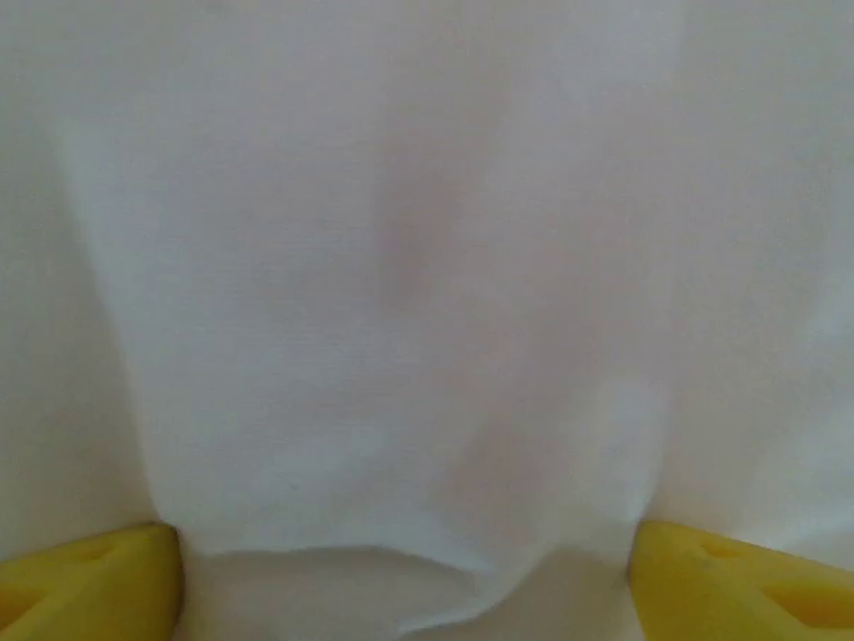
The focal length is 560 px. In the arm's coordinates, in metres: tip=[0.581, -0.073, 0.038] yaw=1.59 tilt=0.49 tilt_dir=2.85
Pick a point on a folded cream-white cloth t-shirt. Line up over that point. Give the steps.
Folded cream-white cloth t-shirt: pixel (397, 257)
Where the gripper would land: (405, 547)
Gap right in the picture ≈ -0.004 m
Gap up in the picture ≈ 0.046 m
Picture right, in the arm's axes = (cos(yaw), sin(yaw)) = (cos(1.59), sin(1.59)) = (-0.019, 1.000)
Picture up, in the arm's axes = (-sin(yaw), cos(yaw)) = (-1.000, -0.019)
Move = gap right × picture right + gap up × picture up = -0.004 × (-0.019, 1.000) + 0.046 × (-1.000, -0.019) = (-0.046, -0.005) m
Target = tip + move = (0.581, -0.073) + (-0.046, -0.005) = (0.535, -0.078) m
Length of the move = √((-0.046)² + (-0.005)²) = 0.046 m
Lined up to begin with (within 0.02 m)? 0.046 ≥ 0.02, so no
